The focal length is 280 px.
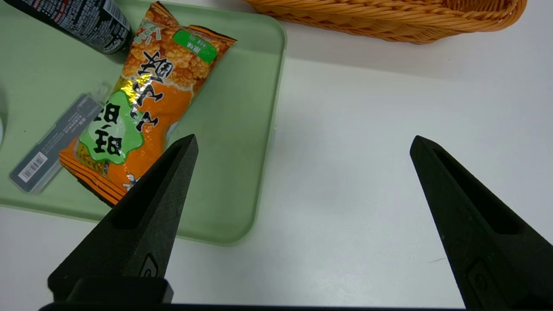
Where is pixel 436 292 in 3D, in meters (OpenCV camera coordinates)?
(0.164, 0.141, 0.288)

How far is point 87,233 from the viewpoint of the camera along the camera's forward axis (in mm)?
309

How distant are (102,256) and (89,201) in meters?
0.304

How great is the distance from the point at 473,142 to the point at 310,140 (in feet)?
0.602

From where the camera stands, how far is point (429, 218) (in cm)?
30.1

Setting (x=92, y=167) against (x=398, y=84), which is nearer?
(x=92, y=167)

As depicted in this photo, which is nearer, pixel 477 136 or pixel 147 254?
pixel 147 254

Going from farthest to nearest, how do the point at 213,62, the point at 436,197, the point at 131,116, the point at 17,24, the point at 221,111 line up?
1. the point at 17,24
2. the point at 221,111
3. the point at 213,62
4. the point at 131,116
5. the point at 436,197

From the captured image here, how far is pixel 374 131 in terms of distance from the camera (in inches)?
12.55

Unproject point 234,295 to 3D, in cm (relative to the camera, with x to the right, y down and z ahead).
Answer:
(-4.7, 14.5, 29.4)

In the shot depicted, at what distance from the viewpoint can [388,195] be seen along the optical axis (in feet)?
1.005

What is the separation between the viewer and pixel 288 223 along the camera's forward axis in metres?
0.305

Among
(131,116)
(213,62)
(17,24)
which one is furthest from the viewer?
(17,24)

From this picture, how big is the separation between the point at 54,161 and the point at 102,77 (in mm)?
110

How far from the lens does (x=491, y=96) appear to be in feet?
1.055

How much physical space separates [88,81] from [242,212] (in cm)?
24.3

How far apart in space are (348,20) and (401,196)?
7.89 inches

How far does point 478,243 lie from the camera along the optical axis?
0.244ft

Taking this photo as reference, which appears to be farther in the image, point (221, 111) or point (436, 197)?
point (221, 111)

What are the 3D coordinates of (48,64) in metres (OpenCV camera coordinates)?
(-0.283, -0.114, 0.341)

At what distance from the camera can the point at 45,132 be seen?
0.327 m

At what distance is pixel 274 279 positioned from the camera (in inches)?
11.64

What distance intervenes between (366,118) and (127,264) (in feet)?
0.984
